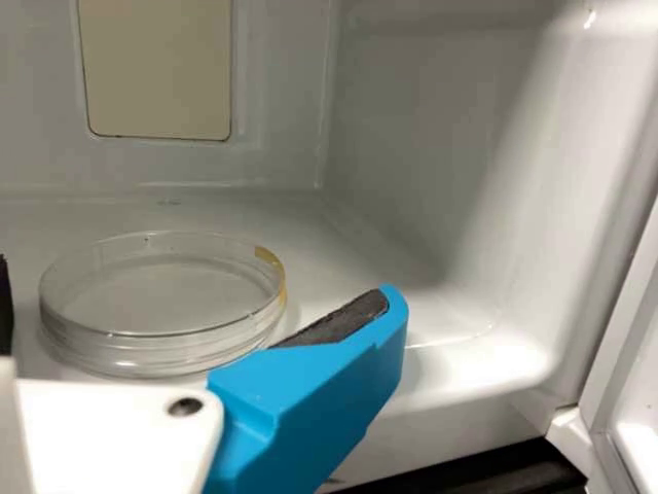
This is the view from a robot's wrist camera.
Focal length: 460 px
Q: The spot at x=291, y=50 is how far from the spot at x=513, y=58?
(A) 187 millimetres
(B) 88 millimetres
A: (A)
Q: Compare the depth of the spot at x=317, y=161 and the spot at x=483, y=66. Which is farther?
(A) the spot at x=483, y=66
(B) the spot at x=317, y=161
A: (B)
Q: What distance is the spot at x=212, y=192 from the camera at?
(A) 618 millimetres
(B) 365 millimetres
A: (B)
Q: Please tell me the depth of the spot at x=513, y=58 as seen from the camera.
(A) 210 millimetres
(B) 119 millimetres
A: (A)
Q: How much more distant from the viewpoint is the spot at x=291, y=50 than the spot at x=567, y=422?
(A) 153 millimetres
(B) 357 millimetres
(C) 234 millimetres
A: (A)
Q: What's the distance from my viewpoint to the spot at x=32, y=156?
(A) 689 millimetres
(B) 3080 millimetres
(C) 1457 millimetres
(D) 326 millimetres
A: (D)
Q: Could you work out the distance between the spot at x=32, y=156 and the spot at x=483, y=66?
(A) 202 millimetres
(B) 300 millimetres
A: (B)
